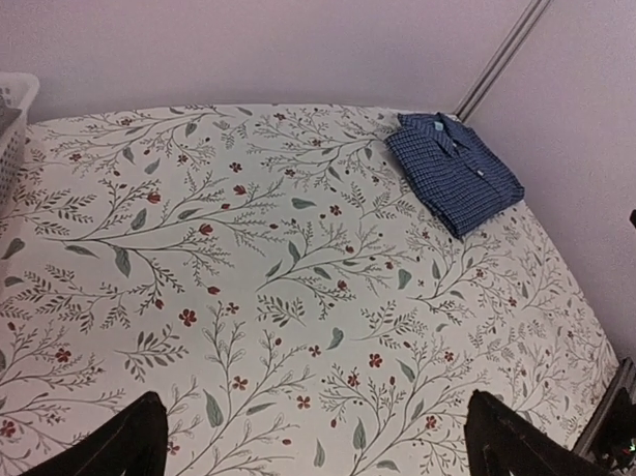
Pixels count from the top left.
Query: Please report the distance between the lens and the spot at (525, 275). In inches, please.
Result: Looks like 21 in.
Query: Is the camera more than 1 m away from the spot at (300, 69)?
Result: no
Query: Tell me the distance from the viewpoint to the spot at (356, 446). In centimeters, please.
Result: 30 cm, roughly.
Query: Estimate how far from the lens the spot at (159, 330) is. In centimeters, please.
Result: Close to 30 cm.
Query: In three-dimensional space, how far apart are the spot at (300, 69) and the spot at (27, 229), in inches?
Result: Somewhere around 18 in.
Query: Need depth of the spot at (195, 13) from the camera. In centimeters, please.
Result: The spot at (195, 13) sits about 38 cm away.
